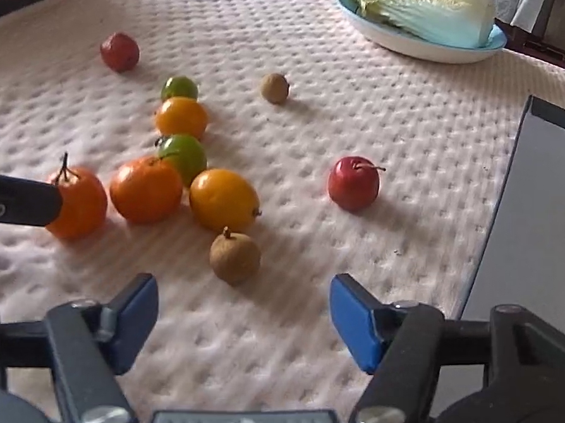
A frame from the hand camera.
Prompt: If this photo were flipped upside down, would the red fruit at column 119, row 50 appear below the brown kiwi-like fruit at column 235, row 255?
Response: yes

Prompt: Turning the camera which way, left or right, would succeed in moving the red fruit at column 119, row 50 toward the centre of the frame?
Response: left

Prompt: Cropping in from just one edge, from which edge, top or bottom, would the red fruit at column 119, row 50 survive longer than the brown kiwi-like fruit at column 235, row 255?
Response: bottom

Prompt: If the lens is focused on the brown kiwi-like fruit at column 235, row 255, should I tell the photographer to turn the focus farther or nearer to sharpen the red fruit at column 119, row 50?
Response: farther

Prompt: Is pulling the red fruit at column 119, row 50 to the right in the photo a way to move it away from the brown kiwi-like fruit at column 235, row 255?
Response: no

